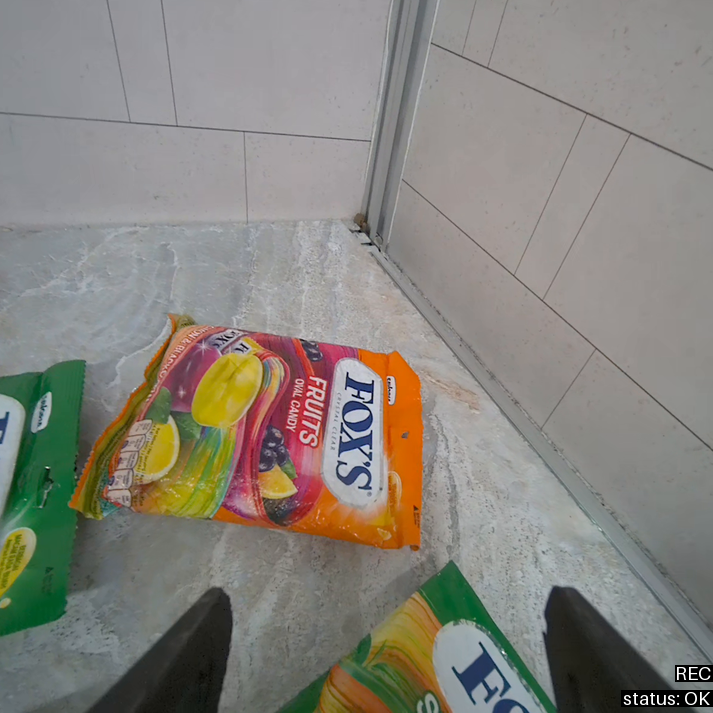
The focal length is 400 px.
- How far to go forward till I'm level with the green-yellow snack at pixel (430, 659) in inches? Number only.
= 1.5
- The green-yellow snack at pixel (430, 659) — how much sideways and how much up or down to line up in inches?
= 0.8 right; 3.2 down
